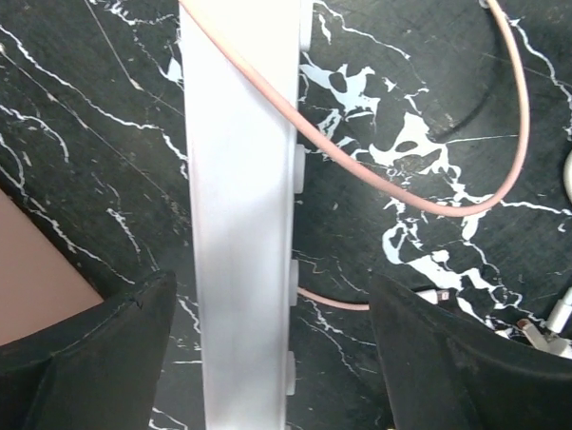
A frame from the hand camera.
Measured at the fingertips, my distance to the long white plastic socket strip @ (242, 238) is 32 millimeters.
